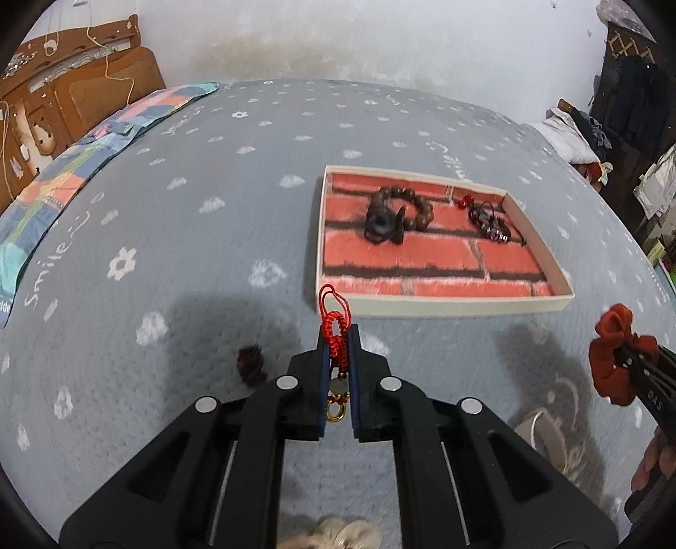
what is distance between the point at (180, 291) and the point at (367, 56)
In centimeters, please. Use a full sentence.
The distance of the point at (180, 291) from the point at (367, 56) is about 142.4 cm.

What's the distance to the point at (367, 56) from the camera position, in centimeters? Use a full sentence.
In this image, the depth of the point at (367, 56) is roughly 103.0 cm.

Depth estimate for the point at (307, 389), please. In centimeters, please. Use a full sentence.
The point at (307, 389) appears at a camera distance of 7.4 cm.

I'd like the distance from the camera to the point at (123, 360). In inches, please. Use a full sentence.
Looking through the camera, the point at (123, 360) is about 7.1 in away.

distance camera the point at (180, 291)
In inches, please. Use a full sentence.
From the viewpoint of this photo, the point at (180, 291) is 9.6 in away.

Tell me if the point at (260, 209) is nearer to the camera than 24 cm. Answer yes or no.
no

